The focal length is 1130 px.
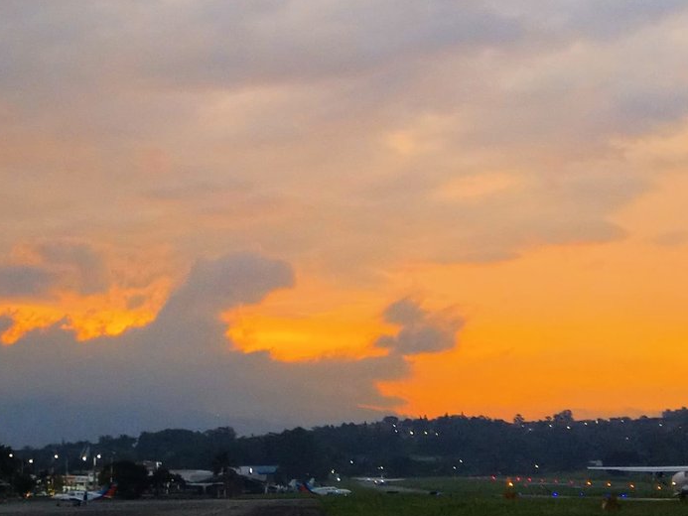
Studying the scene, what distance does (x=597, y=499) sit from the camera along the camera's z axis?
78060 millimetres

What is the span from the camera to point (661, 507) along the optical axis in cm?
5856

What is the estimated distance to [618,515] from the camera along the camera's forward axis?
48.9 meters

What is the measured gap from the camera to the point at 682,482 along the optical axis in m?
74.8
